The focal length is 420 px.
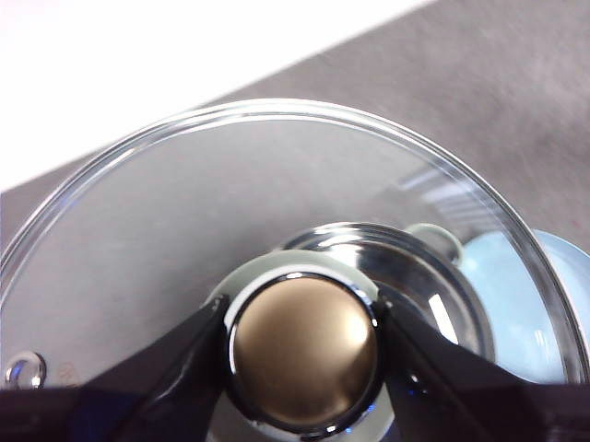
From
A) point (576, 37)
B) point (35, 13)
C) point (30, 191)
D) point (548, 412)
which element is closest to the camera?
point (548, 412)

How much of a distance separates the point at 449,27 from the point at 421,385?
3.002 ft

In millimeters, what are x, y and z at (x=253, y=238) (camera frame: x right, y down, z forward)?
(-63, 23, 551)

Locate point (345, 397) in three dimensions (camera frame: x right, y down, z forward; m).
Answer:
(0.010, 0.042, 0.100)

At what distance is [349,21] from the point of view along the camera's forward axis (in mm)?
829

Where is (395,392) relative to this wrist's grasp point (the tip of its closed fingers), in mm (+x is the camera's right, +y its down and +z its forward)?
(24, 16, -27)

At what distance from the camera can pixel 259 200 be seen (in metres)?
0.548

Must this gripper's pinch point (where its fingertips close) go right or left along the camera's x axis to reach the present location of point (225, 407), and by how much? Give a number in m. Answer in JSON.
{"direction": "left", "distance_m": 0.021}

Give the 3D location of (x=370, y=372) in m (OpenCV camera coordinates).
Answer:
(0.017, 0.037, 0.103)

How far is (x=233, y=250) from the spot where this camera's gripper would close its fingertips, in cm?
41.8

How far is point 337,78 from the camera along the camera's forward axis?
792 mm

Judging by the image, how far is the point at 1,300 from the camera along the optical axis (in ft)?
0.590

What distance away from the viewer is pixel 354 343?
104 millimetres

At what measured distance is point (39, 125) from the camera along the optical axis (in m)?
0.647

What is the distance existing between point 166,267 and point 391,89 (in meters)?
0.509

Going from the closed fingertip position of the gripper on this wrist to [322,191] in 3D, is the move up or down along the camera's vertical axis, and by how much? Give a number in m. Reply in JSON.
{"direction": "up", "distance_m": 0.069}

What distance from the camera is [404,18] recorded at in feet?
2.876

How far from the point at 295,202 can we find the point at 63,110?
1.309 ft

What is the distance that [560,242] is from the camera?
1.846 ft

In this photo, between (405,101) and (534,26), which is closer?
(405,101)

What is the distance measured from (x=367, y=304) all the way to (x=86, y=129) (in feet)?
2.341

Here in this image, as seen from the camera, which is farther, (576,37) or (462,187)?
(576,37)

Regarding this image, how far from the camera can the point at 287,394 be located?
0.328 ft

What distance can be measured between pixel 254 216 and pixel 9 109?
399 millimetres

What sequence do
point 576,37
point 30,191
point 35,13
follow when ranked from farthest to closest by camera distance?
point 576,37
point 30,191
point 35,13

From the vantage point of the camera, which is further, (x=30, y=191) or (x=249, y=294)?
(x=30, y=191)

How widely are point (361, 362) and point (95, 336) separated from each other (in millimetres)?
469
